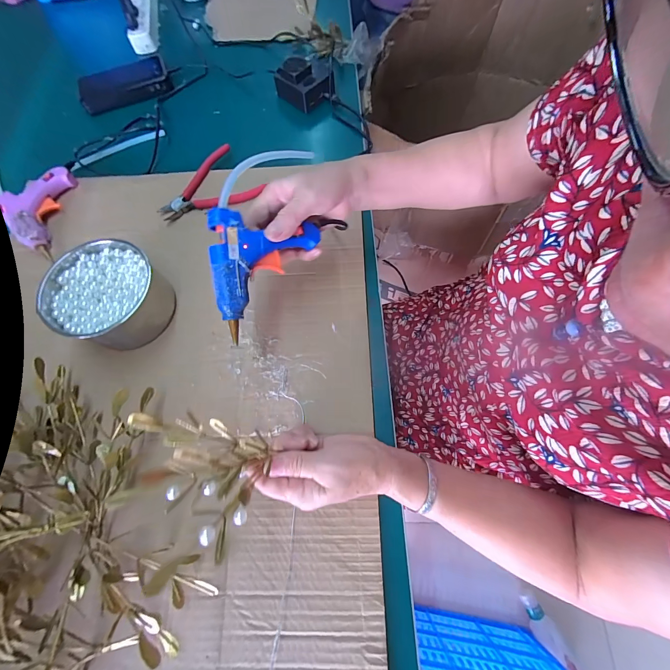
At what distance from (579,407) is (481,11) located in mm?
996

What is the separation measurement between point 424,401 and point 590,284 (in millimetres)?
307

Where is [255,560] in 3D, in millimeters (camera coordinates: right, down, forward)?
(-77, 218, 292)

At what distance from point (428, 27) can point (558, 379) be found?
881 millimetres

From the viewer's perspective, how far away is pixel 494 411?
13.21 inches

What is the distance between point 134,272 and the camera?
1.182ft

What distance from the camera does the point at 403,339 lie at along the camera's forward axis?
474 mm

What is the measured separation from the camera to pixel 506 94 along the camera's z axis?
871 millimetres

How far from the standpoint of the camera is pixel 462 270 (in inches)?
29.56

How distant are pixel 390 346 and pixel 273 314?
0.197 m

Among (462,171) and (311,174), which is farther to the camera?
(462,171)

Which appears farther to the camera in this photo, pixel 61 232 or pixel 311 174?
pixel 61 232

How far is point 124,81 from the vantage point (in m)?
0.555

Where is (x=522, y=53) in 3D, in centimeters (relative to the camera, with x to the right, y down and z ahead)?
(49.1, -73.7, 78.8)

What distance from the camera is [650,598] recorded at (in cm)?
20.3

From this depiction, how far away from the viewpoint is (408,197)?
352mm

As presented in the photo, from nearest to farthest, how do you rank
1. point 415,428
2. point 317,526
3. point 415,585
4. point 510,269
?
point 510,269, point 317,526, point 415,428, point 415,585

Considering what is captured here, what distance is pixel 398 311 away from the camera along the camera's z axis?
49.6 cm

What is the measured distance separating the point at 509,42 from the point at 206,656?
1.288 metres

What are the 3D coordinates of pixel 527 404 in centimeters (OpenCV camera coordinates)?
(16.2, 5.9, 25.4)

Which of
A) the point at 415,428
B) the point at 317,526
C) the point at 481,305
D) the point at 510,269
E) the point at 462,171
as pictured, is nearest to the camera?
the point at 510,269

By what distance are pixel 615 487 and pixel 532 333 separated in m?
0.118

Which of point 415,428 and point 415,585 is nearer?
point 415,428
